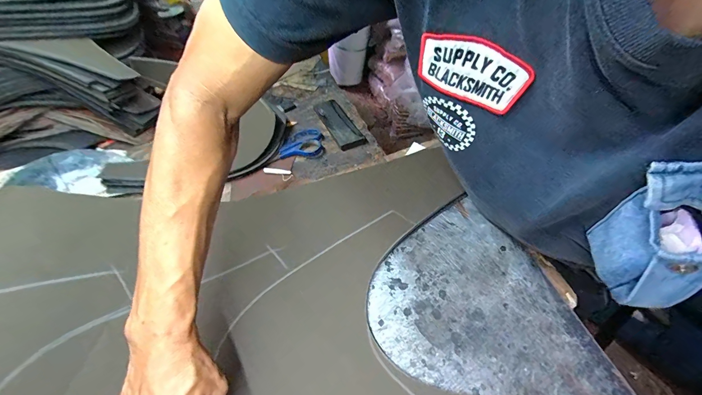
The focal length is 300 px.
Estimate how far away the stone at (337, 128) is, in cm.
62.8
